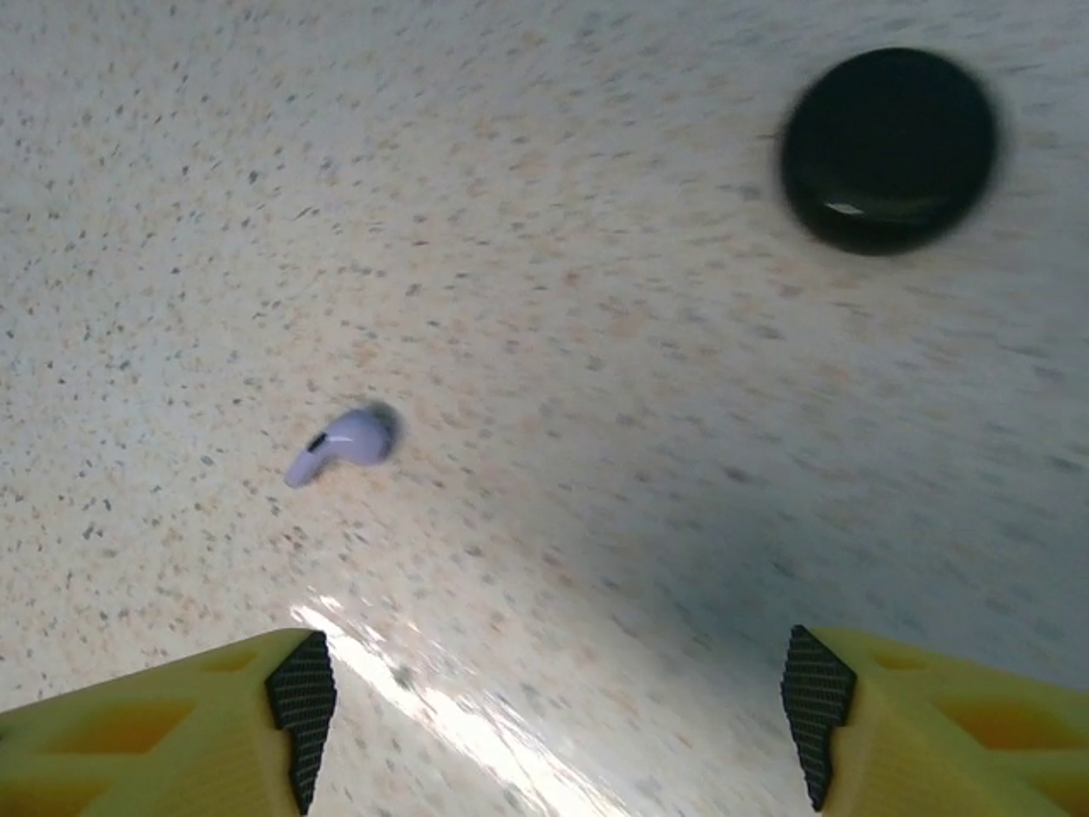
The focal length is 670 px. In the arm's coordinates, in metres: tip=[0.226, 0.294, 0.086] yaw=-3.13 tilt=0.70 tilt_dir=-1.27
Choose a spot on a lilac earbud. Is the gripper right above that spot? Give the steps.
Lilac earbud: pixel (344, 439)
Spot straight below the gripper: (626, 615)
Gap right in the image ≈ -0.073 m
Gap up in the image ≈ 0.046 m
Image right, in the arm's axes = (cos(yaw), sin(yaw)) = (cos(-3.13), sin(-3.13)) = (-1.000, -0.012)
Image up, in the arm's axes = (-sin(yaw), cos(yaw)) = (0.012, -1.000)
Move = gap right × image right + gap up × image up = -0.073 × (-1.000, -0.012) + 0.046 × (0.012, -1.000) = (0.074, -0.045) m
New position = tip + move = (0.226, 0.294) + (0.074, -0.045) = (0.300, 0.249) m
Distance to move = √(0.074² + (-0.045)²) = 0.087 m
Lined up (within 0.02 m)? 0.087 ≥ 0.02, so no
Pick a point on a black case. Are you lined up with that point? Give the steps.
Black case: pixel (889, 152)
Spot straight below the gripper: (626, 615)
Gap right in the image ≈ 0.065 m
Gap up in the image ≈ 0.104 m
Image right, in the arm's axes = (cos(yaw), sin(yaw)) = (cos(-3.13), sin(-3.13)) = (-1.000, -0.012)
Image up, in the arm's axes = (-sin(yaw), cos(yaw)) = (0.012, -1.000)
Move = gap right × image right + gap up × image up = 0.065 × (-1.000, -0.012) + 0.104 × (0.012, -1.000) = (-0.064, -0.105) m
New position = tip + move = (0.226, 0.294) + (-0.064, -0.105) = (0.162, 0.189) m
Distance to move = √((-0.064)² + (-0.105)²) = 0.123 m
Lined up (within 0.02 m)? 0.123 ≥ 0.02, so no
